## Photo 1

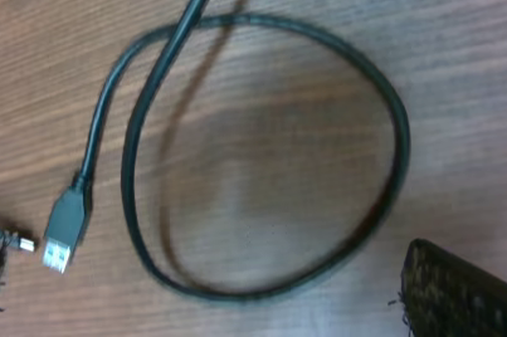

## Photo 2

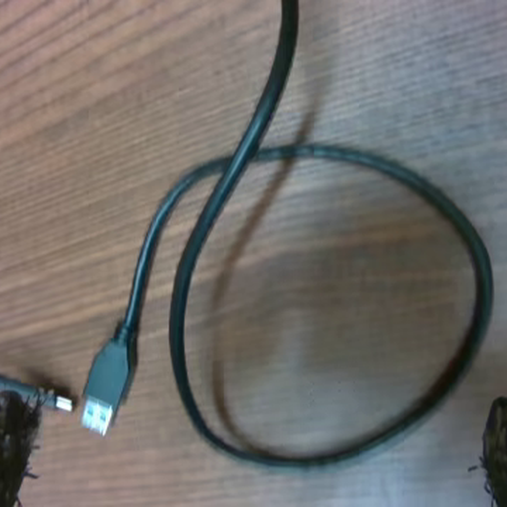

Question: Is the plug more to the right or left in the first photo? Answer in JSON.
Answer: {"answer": "left"}

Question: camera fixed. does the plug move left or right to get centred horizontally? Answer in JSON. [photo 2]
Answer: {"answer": "right"}

